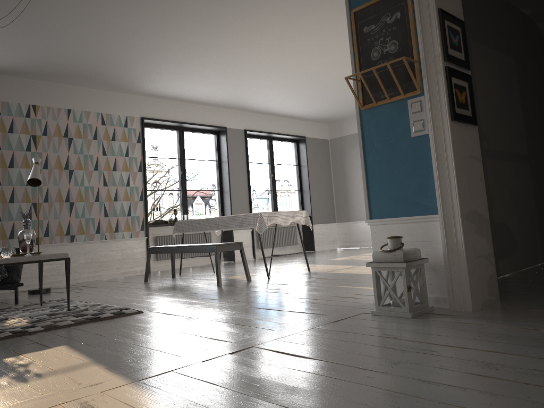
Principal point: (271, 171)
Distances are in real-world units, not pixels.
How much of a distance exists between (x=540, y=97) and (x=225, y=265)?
5365 mm

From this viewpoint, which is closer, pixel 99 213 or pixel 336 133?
pixel 99 213

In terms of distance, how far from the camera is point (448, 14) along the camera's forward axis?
3.14m

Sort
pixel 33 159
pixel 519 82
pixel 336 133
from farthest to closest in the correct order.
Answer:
pixel 336 133 > pixel 33 159 > pixel 519 82

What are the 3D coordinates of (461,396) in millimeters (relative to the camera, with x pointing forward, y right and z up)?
(1531, 619, -730)

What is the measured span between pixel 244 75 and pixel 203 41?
152 centimetres

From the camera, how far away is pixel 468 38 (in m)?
4.48

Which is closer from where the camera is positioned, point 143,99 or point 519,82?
point 519,82

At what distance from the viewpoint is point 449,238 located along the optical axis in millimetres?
2935

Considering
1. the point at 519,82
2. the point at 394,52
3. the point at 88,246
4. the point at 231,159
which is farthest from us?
the point at 231,159

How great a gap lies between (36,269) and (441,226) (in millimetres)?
5754

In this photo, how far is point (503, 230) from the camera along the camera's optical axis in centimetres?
444

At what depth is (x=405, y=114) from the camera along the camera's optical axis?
127 inches

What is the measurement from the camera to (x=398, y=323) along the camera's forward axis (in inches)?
105

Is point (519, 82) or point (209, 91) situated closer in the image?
point (519, 82)

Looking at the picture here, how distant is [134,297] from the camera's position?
15.6 feet

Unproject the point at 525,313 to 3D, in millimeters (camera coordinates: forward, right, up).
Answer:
(2679, 1446, -808)

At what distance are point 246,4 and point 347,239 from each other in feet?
23.3

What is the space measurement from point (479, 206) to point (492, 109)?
1.95 metres

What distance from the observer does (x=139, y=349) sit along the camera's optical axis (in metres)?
2.51

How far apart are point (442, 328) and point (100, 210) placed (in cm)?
603

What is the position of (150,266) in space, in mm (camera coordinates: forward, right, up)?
(8078, -2086, -1625)

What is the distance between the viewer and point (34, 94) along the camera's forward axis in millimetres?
6880
